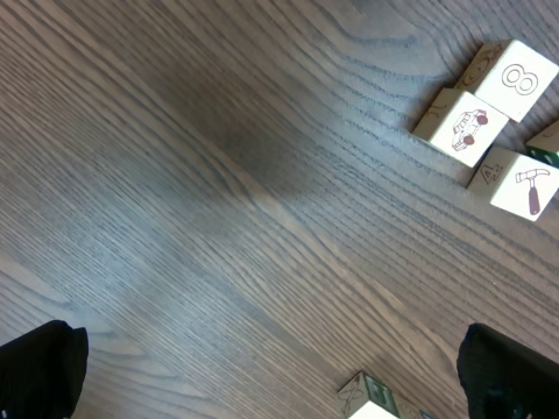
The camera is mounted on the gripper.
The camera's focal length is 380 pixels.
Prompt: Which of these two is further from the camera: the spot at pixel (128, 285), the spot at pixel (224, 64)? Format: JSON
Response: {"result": "spot at pixel (128, 285)"}

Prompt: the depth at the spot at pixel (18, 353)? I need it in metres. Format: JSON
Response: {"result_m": 0.071}

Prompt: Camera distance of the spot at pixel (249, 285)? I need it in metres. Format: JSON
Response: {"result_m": 0.266}

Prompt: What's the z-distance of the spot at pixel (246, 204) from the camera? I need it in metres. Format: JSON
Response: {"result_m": 0.246}

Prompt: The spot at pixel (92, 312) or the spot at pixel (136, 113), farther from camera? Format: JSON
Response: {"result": "spot at pixel (92, 312)"}

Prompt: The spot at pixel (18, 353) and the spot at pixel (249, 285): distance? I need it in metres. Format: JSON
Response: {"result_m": 0.200}

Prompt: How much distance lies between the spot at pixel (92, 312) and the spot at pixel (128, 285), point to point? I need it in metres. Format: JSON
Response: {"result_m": 0.038}

